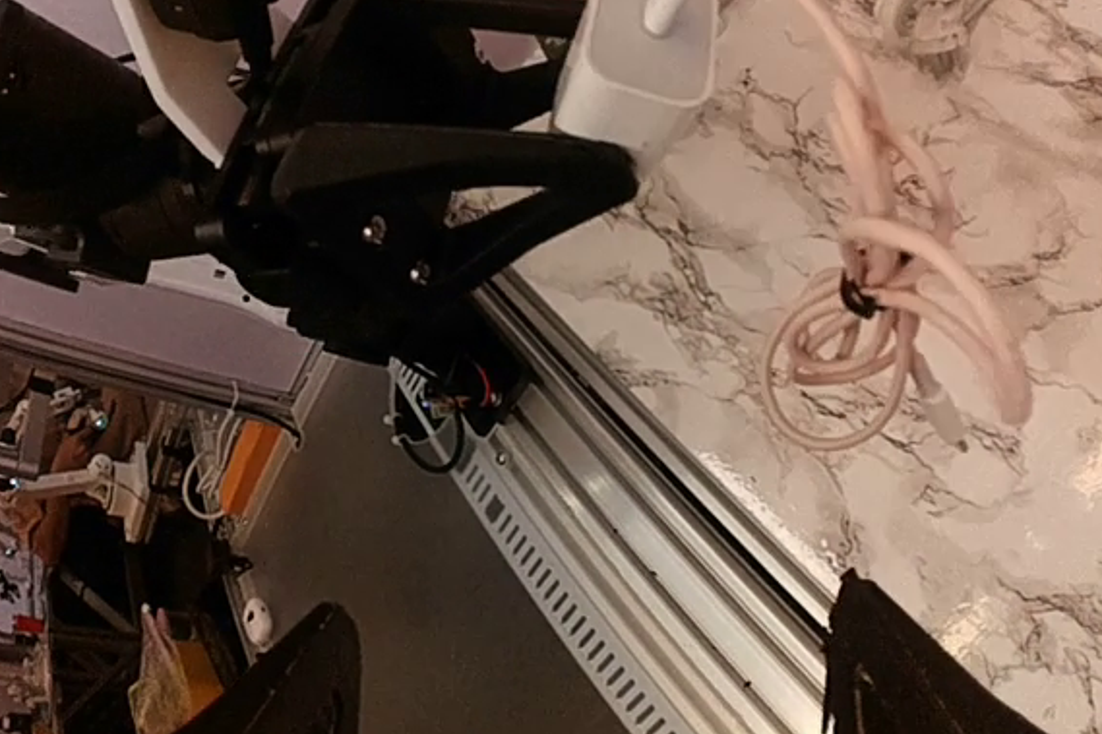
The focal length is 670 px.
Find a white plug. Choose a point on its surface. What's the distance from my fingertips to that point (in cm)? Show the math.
Where the fingertips would meet: at (582, 640), depth ~ 9.4 cm
White plug: at (636, 88), depth ~ 12.4 cm
Ahead = object depth - fingertip depth = 12.4 - 9.4 = 3.0 cm
Right of the fingertips ~ 1.1 cm
Down from the fingertips ~ -9.3 cm
Distance = sqrt(ahead**2 + right**2 + down**2) = sqrt(3.0**2 + 1.1**2 + (-9.3)**2) = 9.8 cm
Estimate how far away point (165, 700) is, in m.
0.882
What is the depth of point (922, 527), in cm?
29.1
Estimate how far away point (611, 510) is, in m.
0.420
